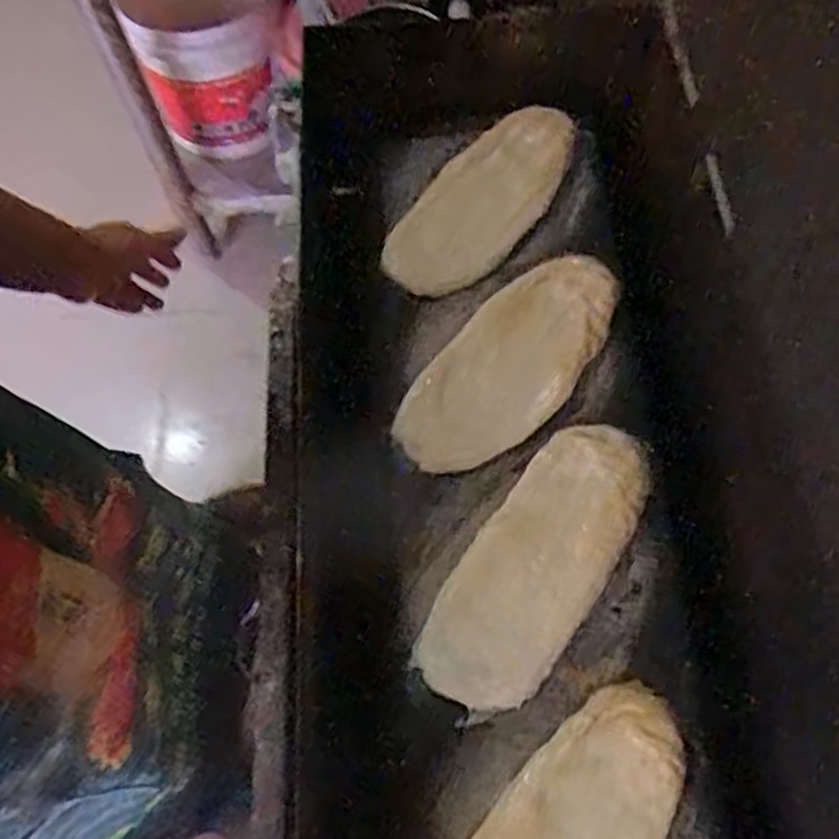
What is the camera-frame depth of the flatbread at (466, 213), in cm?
61.5
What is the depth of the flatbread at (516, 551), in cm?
49.1
